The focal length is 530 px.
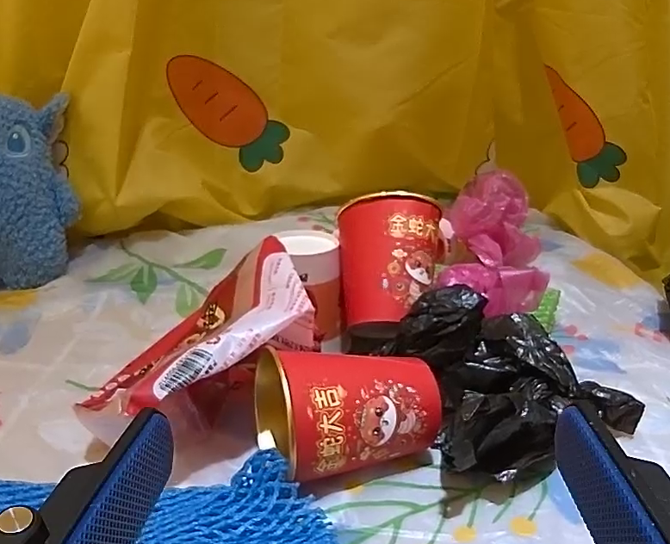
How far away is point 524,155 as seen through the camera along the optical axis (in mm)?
631

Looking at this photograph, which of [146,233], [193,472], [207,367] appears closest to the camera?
[207,367]

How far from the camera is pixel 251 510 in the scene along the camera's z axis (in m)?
0.219

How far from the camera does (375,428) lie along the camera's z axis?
23.9cm

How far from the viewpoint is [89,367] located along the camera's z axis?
343mm

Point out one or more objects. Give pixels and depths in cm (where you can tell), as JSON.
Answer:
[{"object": "tipped red cup", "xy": [350, 419], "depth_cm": 23.4}, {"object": "crumpled black bag", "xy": [500, 389]}, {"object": "red-and-white snack wrapper", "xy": [207, 350], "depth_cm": 24.1}, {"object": "blue foam net", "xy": [199, 531]}, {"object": "small white cup", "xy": [307, 264]}, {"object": "upright red cup", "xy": [390, 260], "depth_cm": 32.2}]

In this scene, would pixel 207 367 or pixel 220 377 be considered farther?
pixel 220 377

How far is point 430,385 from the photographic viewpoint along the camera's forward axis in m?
0.260

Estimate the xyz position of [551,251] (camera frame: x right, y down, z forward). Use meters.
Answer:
(0.237, -0.023, 0.541)

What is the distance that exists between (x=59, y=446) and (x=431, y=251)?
25.9cm

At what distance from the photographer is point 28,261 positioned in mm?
450

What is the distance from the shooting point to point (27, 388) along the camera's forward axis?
312mm

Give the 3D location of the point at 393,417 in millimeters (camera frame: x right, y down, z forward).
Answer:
(27, 70, 244)

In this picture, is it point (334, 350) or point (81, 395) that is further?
point (334, 350)

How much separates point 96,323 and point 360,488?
0.267m

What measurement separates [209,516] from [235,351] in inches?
3.13

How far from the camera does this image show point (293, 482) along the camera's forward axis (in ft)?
0.742

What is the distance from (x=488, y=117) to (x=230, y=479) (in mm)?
496
